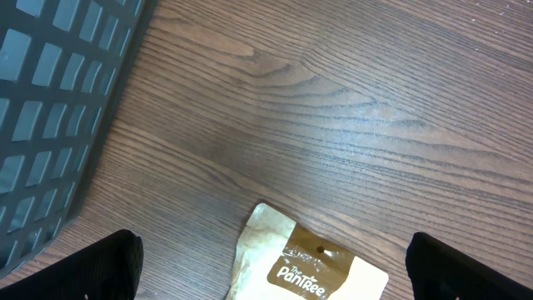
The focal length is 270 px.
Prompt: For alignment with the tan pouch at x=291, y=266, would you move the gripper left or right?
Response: right

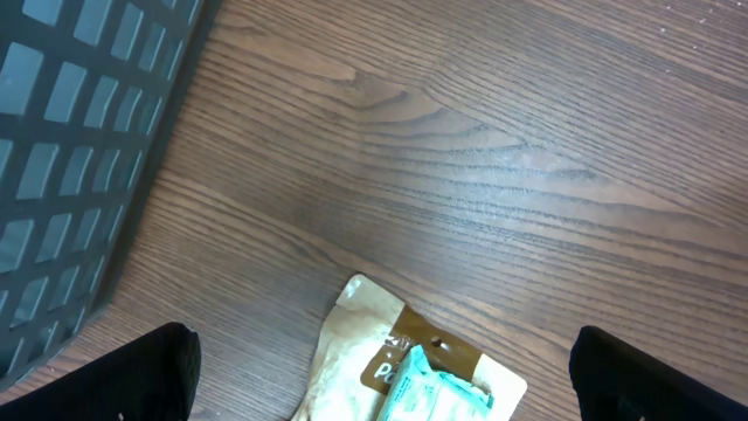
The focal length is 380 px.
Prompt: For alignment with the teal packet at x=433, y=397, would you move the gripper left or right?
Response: right

